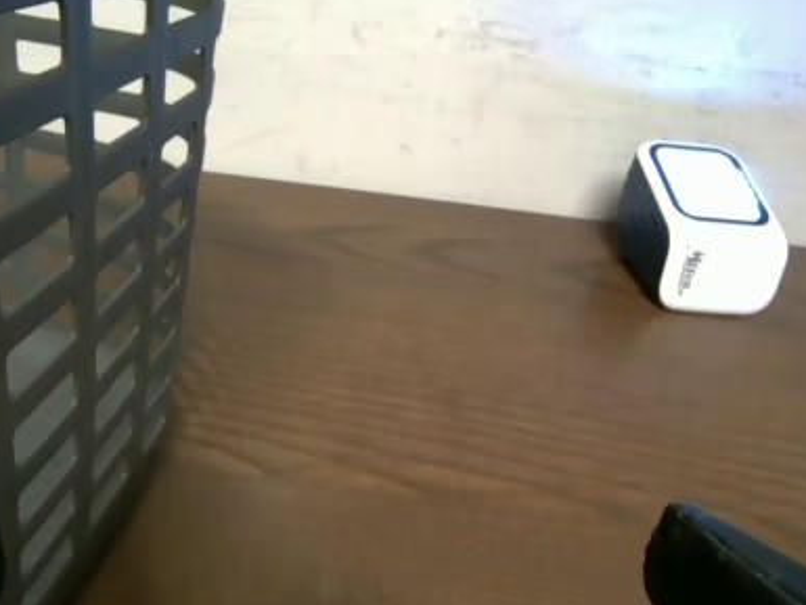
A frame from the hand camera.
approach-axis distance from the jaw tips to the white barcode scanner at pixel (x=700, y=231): 35.8 centimetres
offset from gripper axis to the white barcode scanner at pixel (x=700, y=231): 25.6 centimetres right / 8.7 centimetres down
